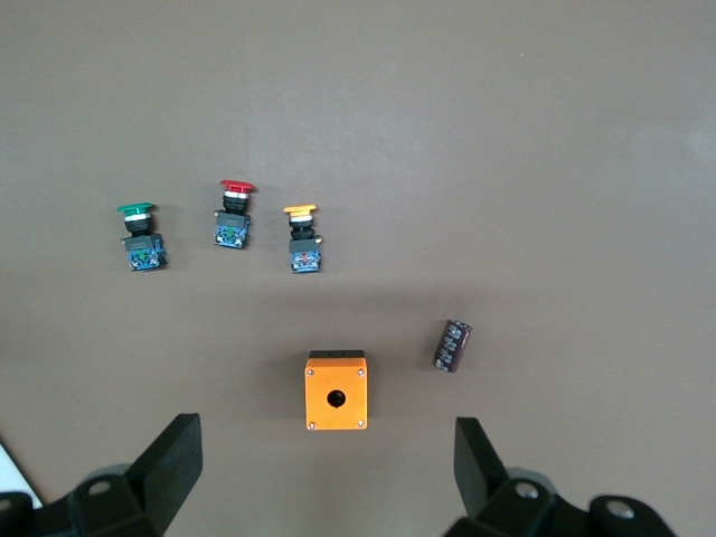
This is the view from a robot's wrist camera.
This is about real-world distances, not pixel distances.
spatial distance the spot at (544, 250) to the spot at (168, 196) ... 476 millimetres
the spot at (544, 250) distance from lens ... 553 millimetres
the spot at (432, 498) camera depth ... 601 millimetres
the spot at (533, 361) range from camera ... 575 millimetres
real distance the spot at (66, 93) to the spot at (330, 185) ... 330 millimetres
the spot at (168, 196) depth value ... 529 millimetres
